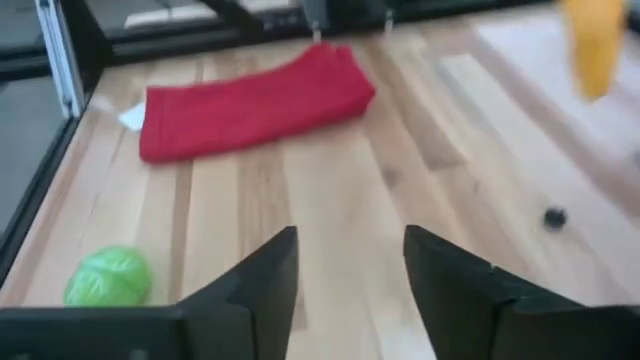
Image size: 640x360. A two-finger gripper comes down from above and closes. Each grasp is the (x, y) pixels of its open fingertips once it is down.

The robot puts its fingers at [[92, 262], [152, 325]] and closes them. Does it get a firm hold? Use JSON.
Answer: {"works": true}

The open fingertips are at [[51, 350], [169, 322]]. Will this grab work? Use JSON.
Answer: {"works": false, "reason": "slips"}

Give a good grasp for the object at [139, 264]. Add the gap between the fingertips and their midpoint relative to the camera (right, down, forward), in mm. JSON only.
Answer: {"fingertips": [[79, 331], [158, 250]], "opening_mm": 68, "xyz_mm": [-143, 76, 230]}

